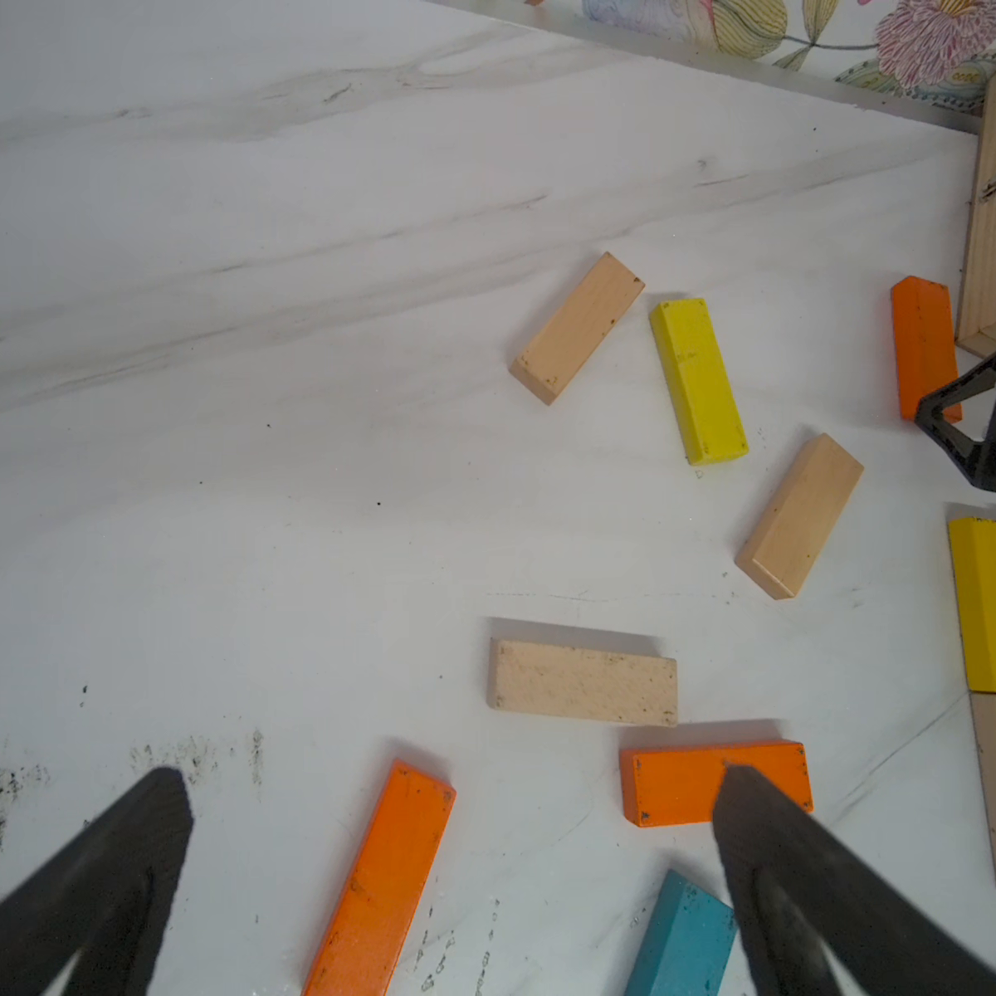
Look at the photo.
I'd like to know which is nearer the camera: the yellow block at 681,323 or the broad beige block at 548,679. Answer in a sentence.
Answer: Of the yellow block at 681,323 and the broad beige block at 548,679, the camera is closer to the broad beige block.
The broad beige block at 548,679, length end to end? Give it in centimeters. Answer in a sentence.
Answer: The longest measurement of the broad beige block at 548,679 is around 8.9 cm.
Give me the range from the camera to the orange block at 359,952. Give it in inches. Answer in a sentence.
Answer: The orange block at 359,952 is at a depth of 8.5 in.
